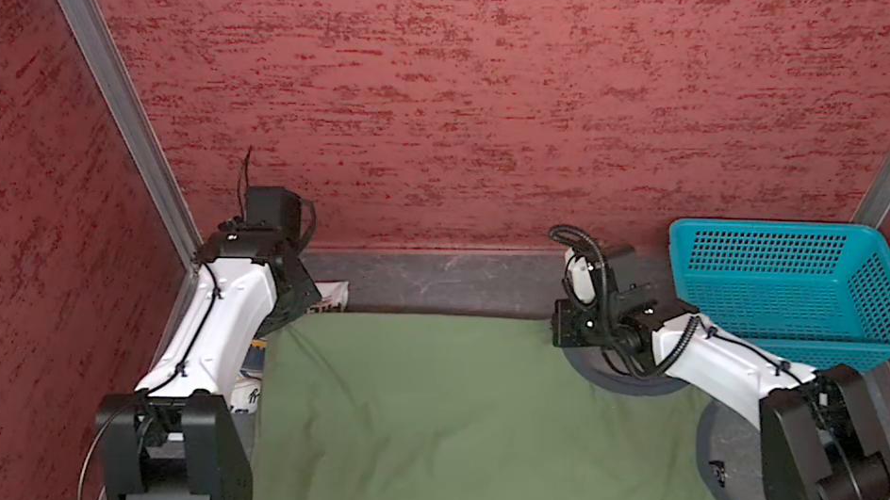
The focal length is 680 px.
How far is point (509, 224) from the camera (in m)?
1.23
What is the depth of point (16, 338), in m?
0.81
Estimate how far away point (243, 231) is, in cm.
74.6
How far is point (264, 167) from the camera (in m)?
1.13
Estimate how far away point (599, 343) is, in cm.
87.9
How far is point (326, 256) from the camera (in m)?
1.24
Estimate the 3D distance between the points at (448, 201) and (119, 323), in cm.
55.6
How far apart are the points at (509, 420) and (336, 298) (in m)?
0.36
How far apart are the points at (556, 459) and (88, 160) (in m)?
0.79
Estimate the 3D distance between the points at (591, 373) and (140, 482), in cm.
65.1
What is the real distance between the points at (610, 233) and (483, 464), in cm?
51.0
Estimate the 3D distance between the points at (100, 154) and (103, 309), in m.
0.22
